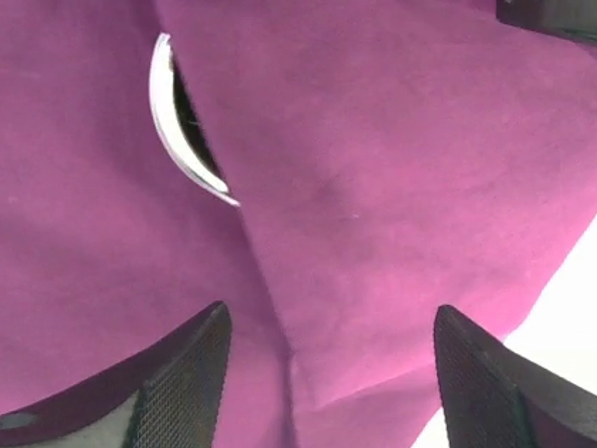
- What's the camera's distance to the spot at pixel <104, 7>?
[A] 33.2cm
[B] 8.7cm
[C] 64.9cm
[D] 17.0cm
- [D]
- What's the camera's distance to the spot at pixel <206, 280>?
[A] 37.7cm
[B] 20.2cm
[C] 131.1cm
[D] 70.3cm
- [B]
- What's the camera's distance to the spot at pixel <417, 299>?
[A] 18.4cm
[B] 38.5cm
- [A]
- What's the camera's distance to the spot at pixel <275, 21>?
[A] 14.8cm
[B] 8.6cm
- [A]
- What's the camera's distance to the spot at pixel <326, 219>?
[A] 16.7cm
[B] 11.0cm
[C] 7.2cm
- [A]
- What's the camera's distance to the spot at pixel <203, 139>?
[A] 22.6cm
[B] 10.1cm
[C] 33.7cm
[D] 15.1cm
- [D]
